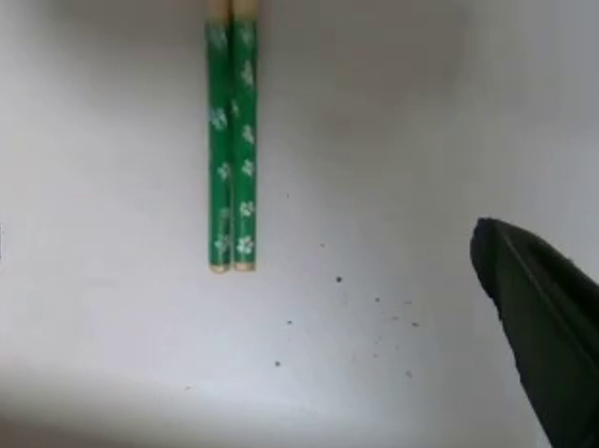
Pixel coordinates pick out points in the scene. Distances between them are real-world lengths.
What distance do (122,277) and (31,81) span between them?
72 millimetres

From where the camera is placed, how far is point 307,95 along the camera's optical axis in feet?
0.62

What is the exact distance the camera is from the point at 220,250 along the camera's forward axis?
0.21 m

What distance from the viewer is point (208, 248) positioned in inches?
8.24

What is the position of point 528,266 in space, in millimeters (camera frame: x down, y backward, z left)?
(7, -112, -37)

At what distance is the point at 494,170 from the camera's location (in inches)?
7.66

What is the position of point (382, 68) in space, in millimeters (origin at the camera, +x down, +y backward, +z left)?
(-44, -186, -23)

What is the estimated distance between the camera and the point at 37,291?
0.22 m

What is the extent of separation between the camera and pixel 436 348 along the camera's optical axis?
0.22m

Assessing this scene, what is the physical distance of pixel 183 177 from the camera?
202 mm

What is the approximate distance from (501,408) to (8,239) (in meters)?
0.18

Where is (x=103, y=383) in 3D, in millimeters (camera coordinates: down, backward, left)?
(60, -228, 74)

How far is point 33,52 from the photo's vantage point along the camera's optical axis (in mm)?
191

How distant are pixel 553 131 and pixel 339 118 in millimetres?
58

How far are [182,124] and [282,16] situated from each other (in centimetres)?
4.4

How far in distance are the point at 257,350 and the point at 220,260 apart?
1.46 inches

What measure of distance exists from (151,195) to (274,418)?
0.307 ft

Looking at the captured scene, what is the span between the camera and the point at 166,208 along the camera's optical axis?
0.21 m
